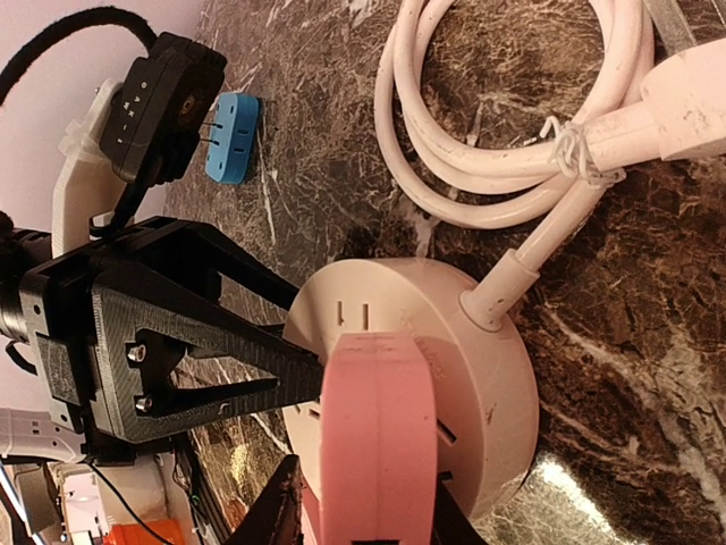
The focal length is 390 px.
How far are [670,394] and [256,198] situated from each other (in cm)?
23.4

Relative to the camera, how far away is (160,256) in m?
0.14

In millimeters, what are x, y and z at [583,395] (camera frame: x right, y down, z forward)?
(61, 32, 87)

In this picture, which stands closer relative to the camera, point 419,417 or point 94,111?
point 419,417

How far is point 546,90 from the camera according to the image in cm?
9.2

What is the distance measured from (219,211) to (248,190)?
0.206ft

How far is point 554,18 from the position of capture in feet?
0.28

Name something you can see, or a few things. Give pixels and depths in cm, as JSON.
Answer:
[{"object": "blocky pink plug", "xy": [380, 444], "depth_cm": 6.1}, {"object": "round socket", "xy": [477, 342], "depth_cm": 9.1}]

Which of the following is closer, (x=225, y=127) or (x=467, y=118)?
(x=467, y=118)

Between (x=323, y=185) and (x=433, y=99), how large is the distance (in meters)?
0.07

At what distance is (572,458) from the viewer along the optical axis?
88 millimetres

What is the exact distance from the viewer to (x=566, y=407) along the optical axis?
0.298 feet

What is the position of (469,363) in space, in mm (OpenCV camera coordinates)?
(27, 21, 86)

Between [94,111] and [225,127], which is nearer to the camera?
[94,111]

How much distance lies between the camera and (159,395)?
12.4cm

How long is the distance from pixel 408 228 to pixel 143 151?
96 millimetres

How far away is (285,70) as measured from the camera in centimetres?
21.4

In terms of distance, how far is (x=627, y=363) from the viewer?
0.255 feet
